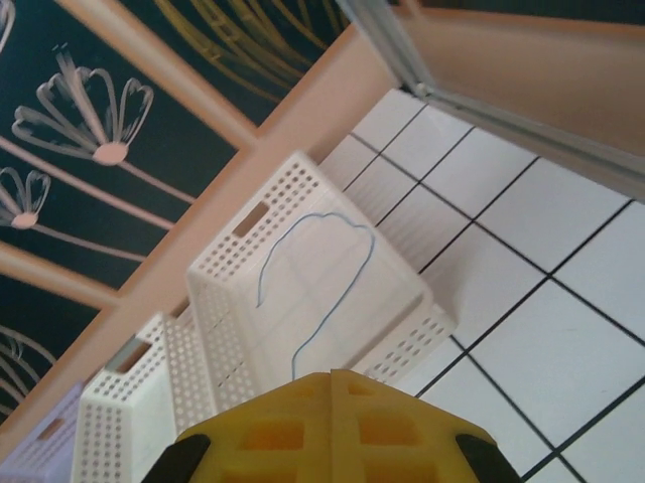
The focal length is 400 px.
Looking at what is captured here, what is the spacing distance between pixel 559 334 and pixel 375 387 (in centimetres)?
30.6

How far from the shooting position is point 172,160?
578 mm

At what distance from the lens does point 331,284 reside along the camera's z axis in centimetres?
50.6

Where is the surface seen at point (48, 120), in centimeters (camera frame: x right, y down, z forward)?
(-34.0, -15.6, 49.0)

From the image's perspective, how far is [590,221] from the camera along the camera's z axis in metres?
0.347

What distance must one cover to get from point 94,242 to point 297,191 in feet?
1.031

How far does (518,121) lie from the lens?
46.7 centimetres

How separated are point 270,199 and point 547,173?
0.355 m

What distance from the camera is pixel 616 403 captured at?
0.280 meters

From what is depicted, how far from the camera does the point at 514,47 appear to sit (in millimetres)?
405

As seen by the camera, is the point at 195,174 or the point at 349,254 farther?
the point at 195,174

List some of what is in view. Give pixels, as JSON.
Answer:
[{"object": "blue cable", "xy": [372, 246]}]

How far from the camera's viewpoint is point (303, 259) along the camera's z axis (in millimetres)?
562

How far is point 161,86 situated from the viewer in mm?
522

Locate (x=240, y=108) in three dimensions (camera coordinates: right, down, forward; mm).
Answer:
(-119, -201, 578)

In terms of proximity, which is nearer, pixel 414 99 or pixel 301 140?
pixel 414 99

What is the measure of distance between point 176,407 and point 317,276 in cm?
23.2

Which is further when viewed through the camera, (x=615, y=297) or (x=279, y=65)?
(x=279, y=65)
